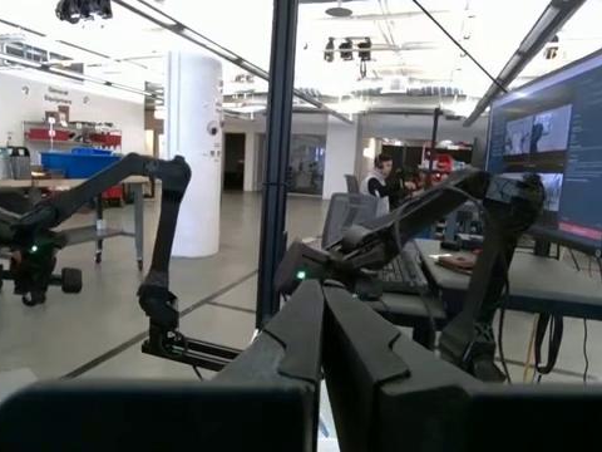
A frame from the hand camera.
[request] What's the additional depth of pixel (157,102) compared with pixel (90,312) (m)?
[reply] 2.46 m
[request] I want to know how far pixel (241,113) is from the camera. Report lengths in m.
[reply] 5.24 m
[request] the camera and pixel (154,62) more than 3 m apart? Answer yes or no.
[reply] Yes
[request] Say which is nearer to the lens: pixel (561,269) or pixel (286,77).
[reply] Pixel (286,77)
[request] How far off is pixel (309,180) from whoever took this picture (m)?
[reply] 5.37 m
